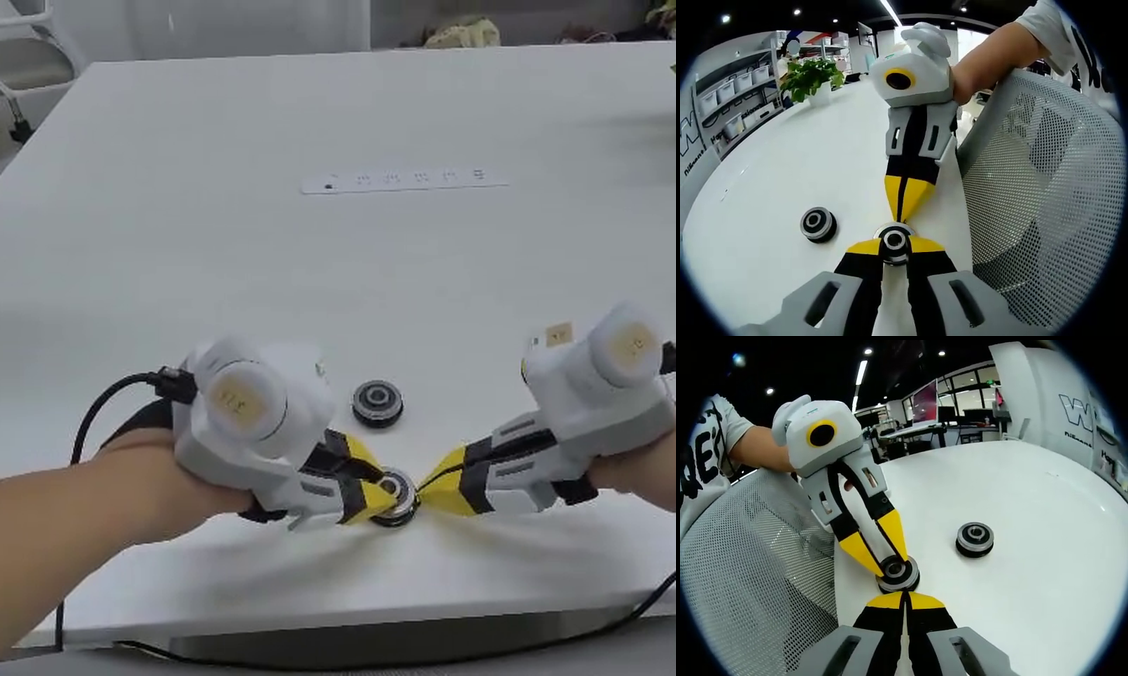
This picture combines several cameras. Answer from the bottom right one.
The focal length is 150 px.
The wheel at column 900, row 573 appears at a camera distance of 130 millimetres.
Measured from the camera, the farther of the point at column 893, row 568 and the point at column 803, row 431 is the point at column 893, row 568.
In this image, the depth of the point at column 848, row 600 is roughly 135 millimetres.
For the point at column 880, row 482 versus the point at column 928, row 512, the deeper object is the point at column 928, row 512.
